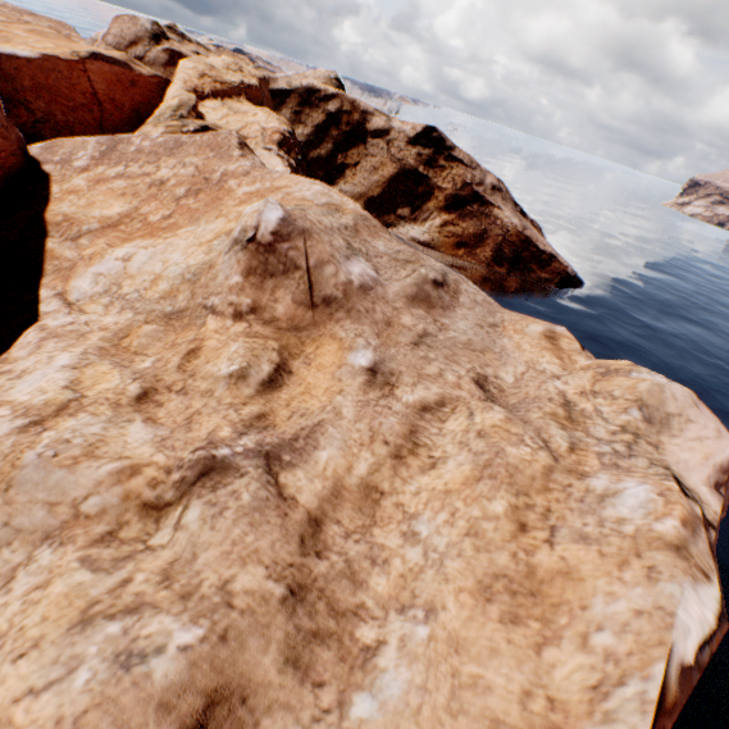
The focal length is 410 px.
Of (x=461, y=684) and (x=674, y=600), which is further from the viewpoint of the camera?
(x=674, y=600)

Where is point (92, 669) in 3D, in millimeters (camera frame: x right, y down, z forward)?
(-3535, 3972, 5336)

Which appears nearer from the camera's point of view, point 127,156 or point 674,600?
point 674,600

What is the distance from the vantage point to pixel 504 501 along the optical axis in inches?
321

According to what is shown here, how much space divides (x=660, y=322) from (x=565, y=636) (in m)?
43.9

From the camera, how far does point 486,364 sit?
12052 mm

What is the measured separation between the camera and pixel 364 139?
1591 inches

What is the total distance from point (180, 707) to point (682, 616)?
7.42 metres

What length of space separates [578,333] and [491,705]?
32.1 metres

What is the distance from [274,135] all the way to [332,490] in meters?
28.6

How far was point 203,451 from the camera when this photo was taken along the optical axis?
8360mm

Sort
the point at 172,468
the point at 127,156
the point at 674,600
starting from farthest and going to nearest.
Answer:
1. the point at 127,156
2. the point at 172,468
3. the point at 674,600

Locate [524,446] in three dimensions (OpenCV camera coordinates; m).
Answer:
(3.59, 1.84, 9.10)

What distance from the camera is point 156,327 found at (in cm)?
1216

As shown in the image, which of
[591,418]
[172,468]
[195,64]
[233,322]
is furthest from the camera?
[195,64]

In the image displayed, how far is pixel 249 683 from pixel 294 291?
8.96 metres

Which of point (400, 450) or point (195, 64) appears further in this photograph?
point (195, 64)

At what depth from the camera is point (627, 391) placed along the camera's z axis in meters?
10.6

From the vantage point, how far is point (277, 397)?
1019 cm

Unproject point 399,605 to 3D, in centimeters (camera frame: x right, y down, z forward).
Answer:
(60, 415, 700)

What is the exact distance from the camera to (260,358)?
35.1 feet

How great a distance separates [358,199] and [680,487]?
38.5 metres

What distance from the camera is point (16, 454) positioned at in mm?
8162
